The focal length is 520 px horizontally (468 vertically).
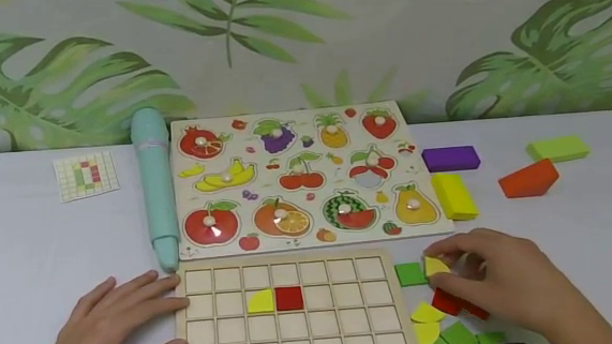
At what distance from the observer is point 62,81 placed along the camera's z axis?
1.755 feet

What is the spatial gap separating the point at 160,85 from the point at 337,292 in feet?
1.073

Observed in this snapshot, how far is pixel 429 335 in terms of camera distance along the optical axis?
1.629 ft

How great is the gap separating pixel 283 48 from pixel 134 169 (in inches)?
9.36

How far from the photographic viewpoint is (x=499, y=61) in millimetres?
637

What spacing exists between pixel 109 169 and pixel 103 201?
0.162 feet

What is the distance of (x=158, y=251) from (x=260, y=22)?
0.284m

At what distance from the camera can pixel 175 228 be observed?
53.1 centimetres

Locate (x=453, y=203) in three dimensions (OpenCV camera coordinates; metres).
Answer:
(0.156, 0.038, 0.581)

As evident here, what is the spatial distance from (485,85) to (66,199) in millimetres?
524

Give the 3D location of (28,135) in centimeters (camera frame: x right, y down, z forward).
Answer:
(-33.9, -5.0, 59.8)

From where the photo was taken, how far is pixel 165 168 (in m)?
0.576

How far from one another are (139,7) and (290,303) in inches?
13.91

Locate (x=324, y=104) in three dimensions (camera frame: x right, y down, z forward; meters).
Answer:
(0.023, -0.098, 0.686)

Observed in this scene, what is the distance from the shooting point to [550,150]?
653mm

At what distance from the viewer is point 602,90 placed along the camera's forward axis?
740 millimetres

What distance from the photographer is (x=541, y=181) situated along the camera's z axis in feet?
2.000

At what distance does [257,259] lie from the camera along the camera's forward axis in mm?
532
